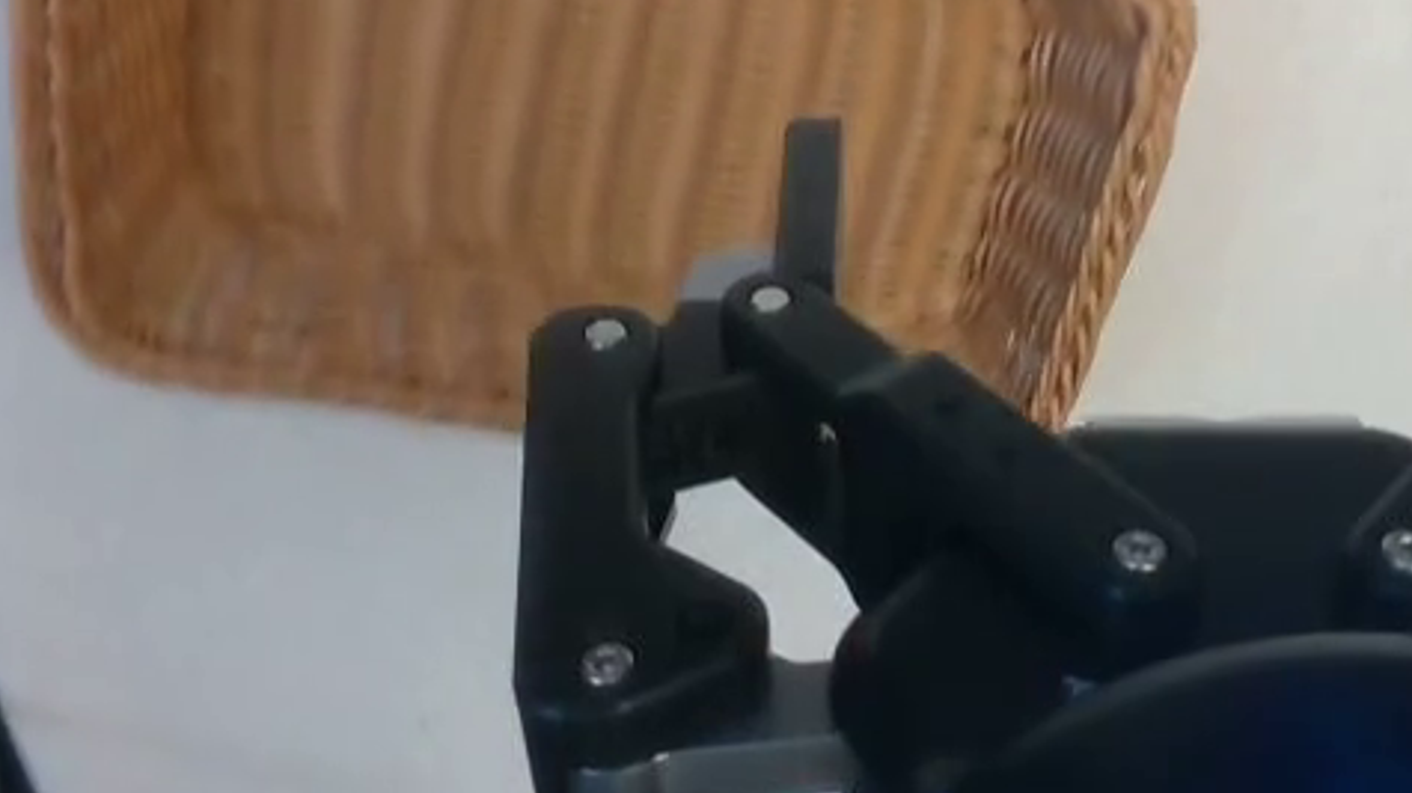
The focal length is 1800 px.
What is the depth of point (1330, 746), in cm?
11.2
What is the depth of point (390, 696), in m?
0.703
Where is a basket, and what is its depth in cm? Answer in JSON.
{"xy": [548, 108], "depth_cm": 53.6}
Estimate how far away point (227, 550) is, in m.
0.650
